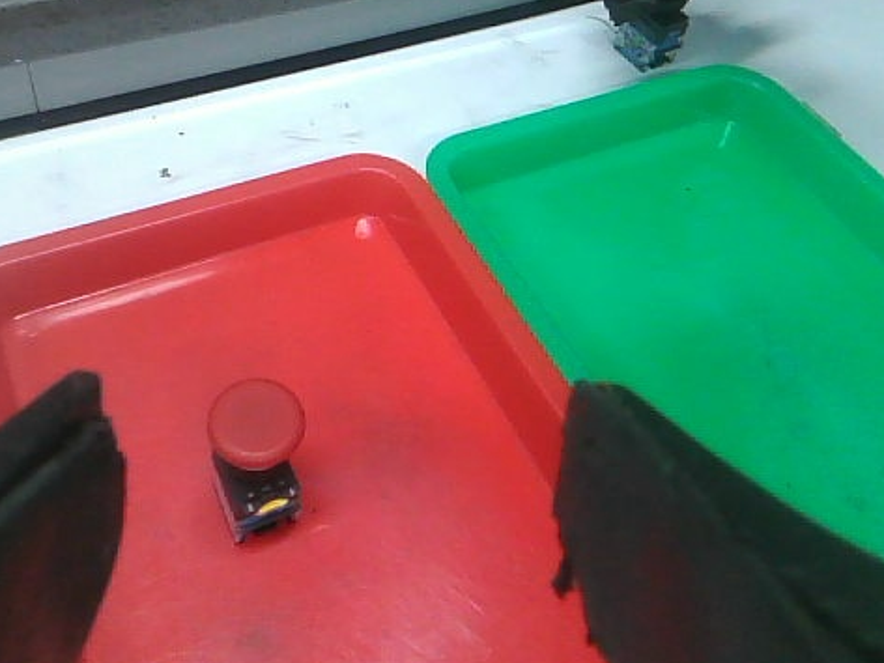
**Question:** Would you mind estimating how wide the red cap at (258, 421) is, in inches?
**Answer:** 1.4 inches.

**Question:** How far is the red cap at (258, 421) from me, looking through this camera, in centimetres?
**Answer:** 35.7 centimetres.

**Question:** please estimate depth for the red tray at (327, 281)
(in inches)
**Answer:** 19.7 inches.

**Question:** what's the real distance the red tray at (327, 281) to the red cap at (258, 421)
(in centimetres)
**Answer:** 15.3 centimetres.

